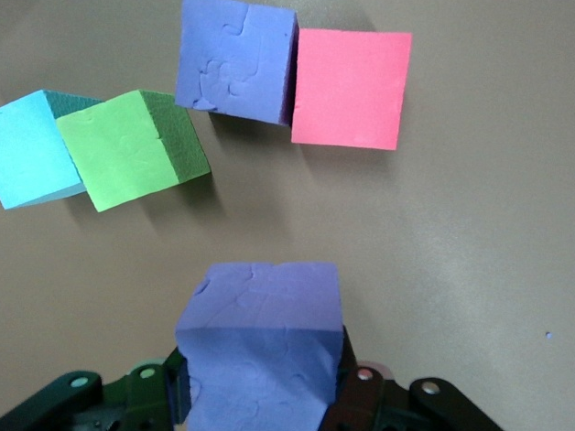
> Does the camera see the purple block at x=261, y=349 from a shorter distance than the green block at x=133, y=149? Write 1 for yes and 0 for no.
1
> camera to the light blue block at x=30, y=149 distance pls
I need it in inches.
Roughly 8.7 inches.
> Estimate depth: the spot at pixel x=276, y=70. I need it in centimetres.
Roughly 19.5 centimetres.
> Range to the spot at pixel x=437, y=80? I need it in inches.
Roughly 9.5 inches.
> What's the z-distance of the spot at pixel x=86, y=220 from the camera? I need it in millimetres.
Roughly 294 millimetres.
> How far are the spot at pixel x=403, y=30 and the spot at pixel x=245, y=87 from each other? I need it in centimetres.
Roughly 11.9 centimetres.
